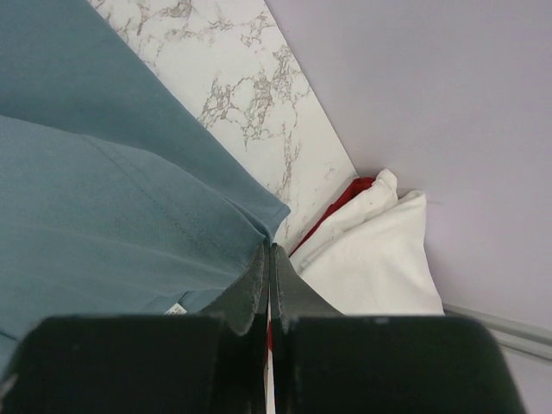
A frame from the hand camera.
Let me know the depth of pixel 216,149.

The distance between the lens and pixel 216,149 is 29.4 centimetres.

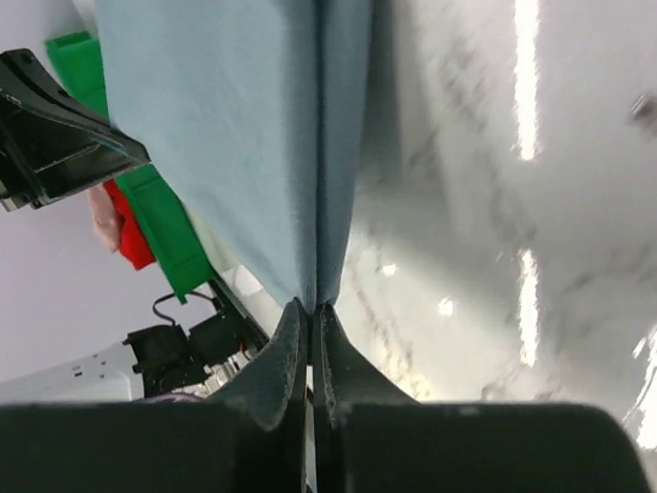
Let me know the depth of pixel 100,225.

The distance between the lens and pixel 100,225 is 57.8 centimetres.

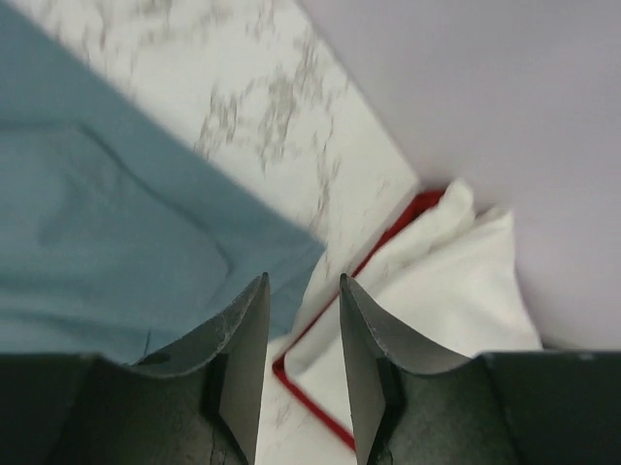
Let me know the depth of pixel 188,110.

The distance between the lens and pixel 188,110 is 24.9 centimetres.

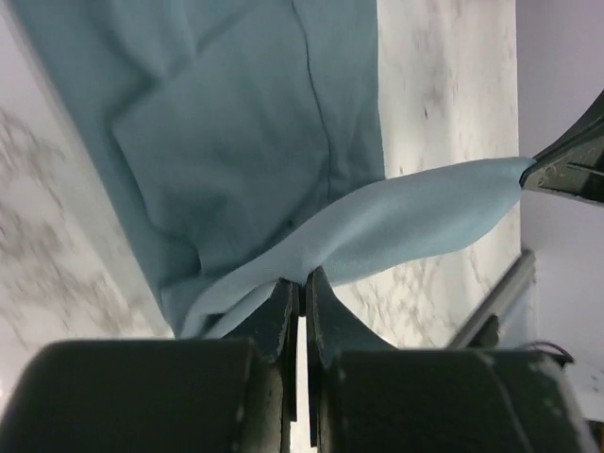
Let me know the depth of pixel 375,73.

The distance between the lens and pixel 375,73 is 37.2 centimetres.

